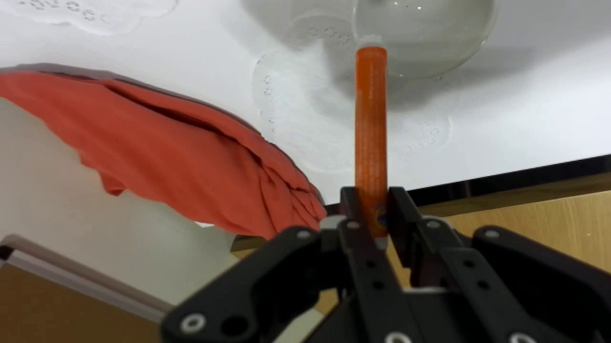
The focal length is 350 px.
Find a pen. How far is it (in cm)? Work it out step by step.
Position in the image: (370, 119)
Endpoints: (354, 142), (386, 142)
Apparent size = 386 − 354 = 32 px
True size ≈ 1.6 cm
Distance = focal length × true size / apparent size = 350 × 1.6 / 32 = 17.5 cm
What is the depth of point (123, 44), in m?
0.40
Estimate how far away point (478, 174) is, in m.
0.47
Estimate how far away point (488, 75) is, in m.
0.36
